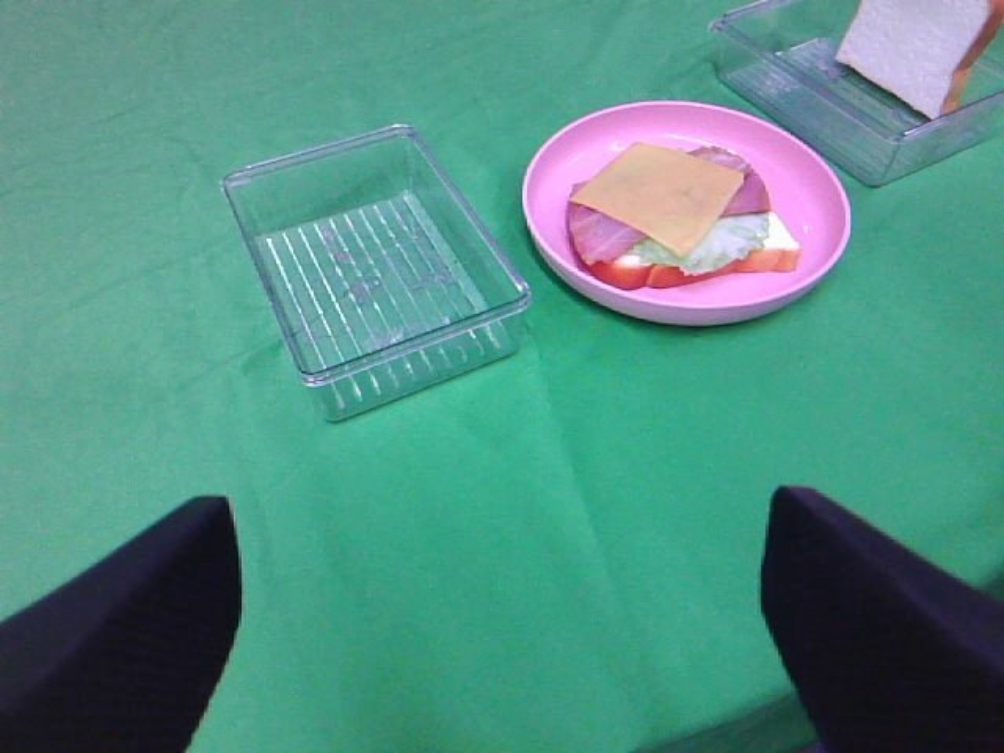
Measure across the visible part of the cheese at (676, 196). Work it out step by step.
True size ≈ 8.3 cm
Opposite edges: (611, 163), (717, 218)
Apparent size = sqrt((717 - 611)^2 + (218 - 163)^2) = 119 px
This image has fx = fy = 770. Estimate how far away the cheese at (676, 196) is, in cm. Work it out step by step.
Distance from the camera = focal length * true size / apparent size = 770 * 8.3 / 119 = 53.7 cm
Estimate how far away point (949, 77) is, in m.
0.579
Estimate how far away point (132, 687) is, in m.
0.088
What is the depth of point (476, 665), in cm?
34.6
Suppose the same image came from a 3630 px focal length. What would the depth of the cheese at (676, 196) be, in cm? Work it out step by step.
Distance from the camera = focal length * true size / apparent size = 3630 * 8.3 / 119 = 253.2 cm
